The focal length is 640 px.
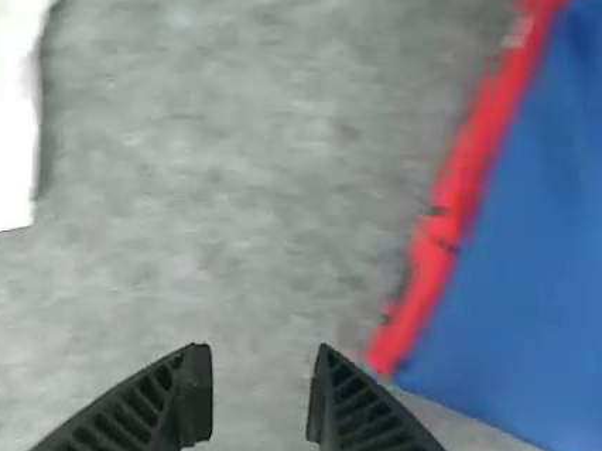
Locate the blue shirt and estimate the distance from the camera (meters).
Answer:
[581,202], 0.224 meters

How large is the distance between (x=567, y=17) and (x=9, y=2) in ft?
0.618

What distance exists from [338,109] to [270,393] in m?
0.116

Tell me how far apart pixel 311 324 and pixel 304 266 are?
0.079ft

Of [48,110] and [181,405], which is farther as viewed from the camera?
[48,110]

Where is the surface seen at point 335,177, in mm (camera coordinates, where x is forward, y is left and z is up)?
(247, -13, 18)

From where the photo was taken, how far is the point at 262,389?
0.844 ft

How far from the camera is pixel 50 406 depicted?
0.252 metres

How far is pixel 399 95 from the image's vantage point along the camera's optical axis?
0.803 ft

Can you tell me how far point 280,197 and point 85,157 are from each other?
0.249ft

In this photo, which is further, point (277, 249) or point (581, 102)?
point (277, 249)

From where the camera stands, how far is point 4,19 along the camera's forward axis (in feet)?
0.737

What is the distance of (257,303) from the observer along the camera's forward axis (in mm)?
252

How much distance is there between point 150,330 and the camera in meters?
0.250

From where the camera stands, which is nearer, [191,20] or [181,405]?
[181,405]

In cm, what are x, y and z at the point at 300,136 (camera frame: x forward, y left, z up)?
(24.4, 0.0, 3.4)

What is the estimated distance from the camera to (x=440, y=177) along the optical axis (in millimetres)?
250

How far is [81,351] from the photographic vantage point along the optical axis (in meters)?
0.249
